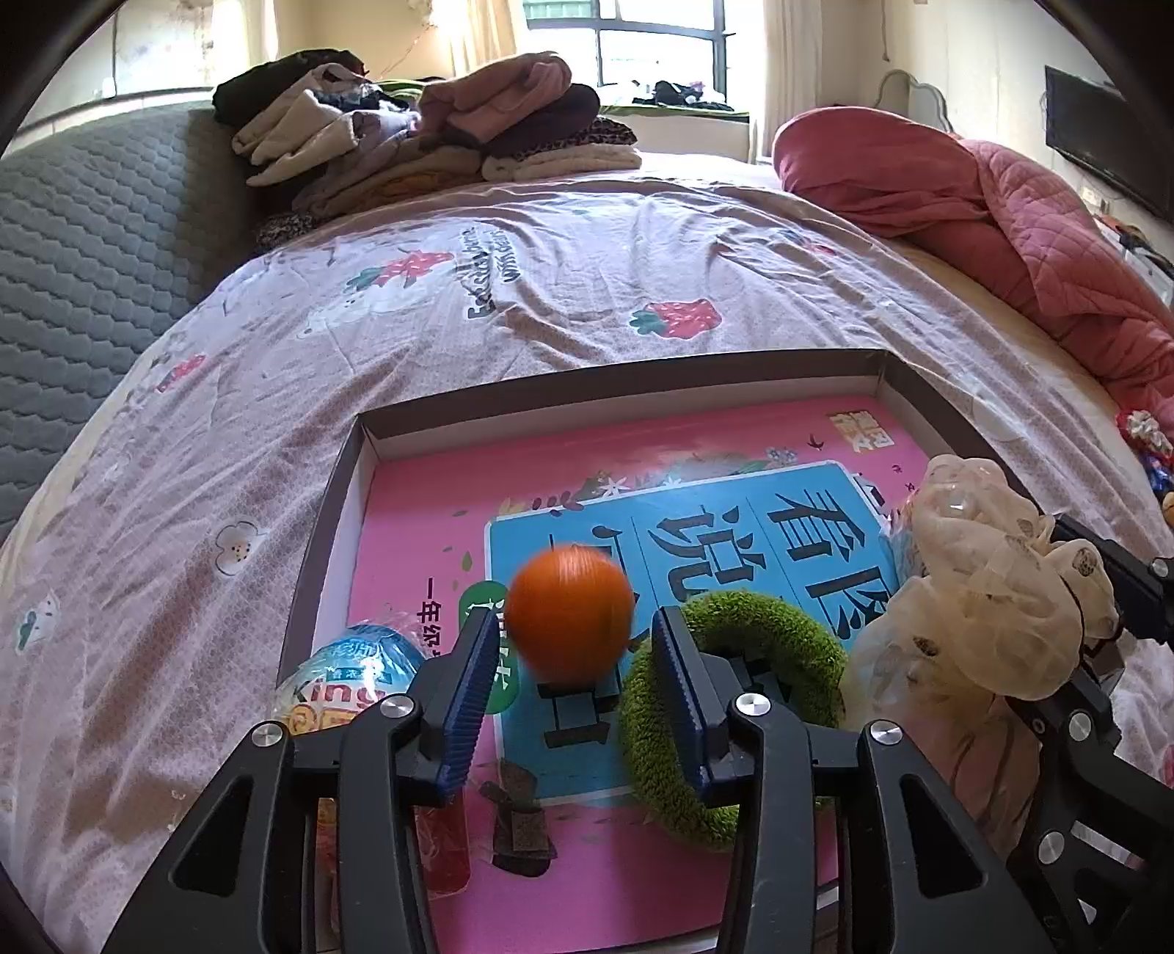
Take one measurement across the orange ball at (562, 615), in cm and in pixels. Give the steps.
Real span ≈ 3.4 cm
Edge pixels: (503, 608), (631, 625)
Span in the image = √((631 - 503)² + (625 - 608)²) = 129 px
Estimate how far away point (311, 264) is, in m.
0.471
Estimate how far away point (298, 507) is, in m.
0.195
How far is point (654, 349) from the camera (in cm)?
27.7
